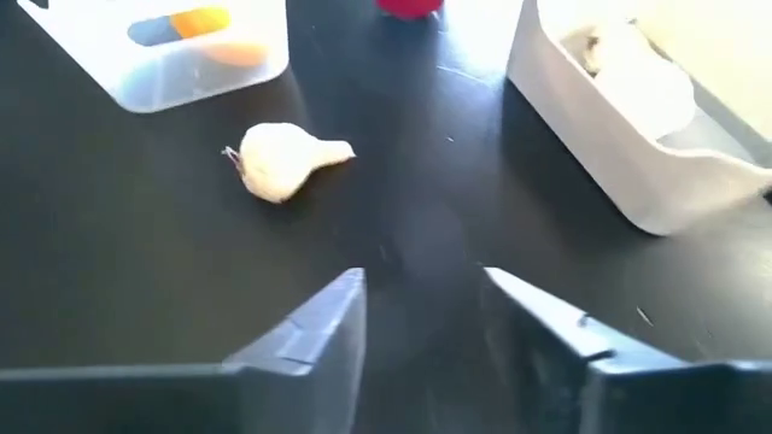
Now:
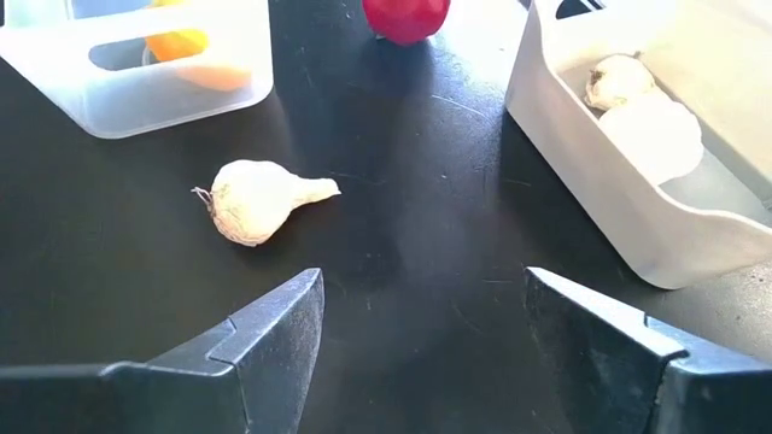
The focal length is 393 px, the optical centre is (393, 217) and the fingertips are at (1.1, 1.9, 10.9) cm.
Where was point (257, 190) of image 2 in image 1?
[280, 152]
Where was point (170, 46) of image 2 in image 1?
[195, 23]
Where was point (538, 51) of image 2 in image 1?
[536, 21]
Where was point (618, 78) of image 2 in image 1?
[613, 43]
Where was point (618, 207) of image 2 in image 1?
[612, 160]
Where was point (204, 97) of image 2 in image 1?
[226, 72]
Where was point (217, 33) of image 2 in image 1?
[237, 10]
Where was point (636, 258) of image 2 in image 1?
[630, 207]
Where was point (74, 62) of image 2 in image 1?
[112, 37]
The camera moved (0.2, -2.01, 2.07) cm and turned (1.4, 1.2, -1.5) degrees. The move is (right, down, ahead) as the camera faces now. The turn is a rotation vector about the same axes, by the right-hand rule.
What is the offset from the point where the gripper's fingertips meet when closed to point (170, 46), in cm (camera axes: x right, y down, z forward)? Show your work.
In image 1: (195, 23)
Lens distortion: small
Corrected for the turn = (195, 23) rotated by (-1.4, -1.2, 1.5) degrees = (192, 28)
Disparity in x = 192 - 170 = 22 px
Pixels from centre = 192 - 393 = -201 px
Depth = (focal length * move right - pixels from centre * move ahead) / disparity = (393 * 0.2 - (-201) * 2.07) / 22 = (78.6 - (-416.07)) / 22 = 494.67 / 22 = 22.5 cm
Right of the camera ≈ -13.0 cm
Down from the camera ≈ -10.0 cm
From the fingertips = (right, down, depth) - fingertips = (-13.0, -10.0, 22.5) - (1.1, 1.9, 10.9) = (-14.1, -11.9, 11.6) cm
If I closed now, would that point be between the fingertips? no
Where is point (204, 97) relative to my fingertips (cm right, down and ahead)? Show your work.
In image 1: (226, 72)
Lens distortion: small
Corrected for the turn = (226, 72) rotated by (-1.4, -1.2, 1.5) degrees = (221, 77)
Disparity in y = 77 - 97 = -20 px
Pixels from centre = 77 - 217 = -140 px
Depth = (focal length * move down - pixels from centre * move ahead) / disparity = (393 * (-2.01) - (-140) * 2.07) / (-20) = (-789.93 - (-289.8)) / (-20) = -500.13 / (-20) = 25.0 cm
Right of the camera ≈ -12.2 cm
Down from the camera ≈ -7.8 cm
From the fingertips = (right, down, depth) - fingertips = (-12.2, -7.8, 25.0) - (1.1, 1.9, 10.9) = (-13.3, -9.7, 14.1) cm
If I closed now, would that point be between the fingertips? no
